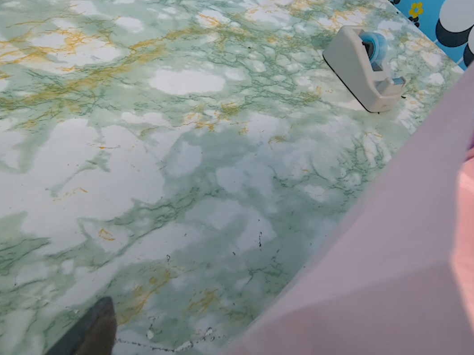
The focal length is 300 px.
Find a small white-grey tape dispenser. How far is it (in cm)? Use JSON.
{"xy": [355, 50], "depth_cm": 39.9}
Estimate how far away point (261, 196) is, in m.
0.269
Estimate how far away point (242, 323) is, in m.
0.205
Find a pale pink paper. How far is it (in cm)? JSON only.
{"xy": [364, 349], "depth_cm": 7.0}
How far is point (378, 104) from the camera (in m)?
0.389
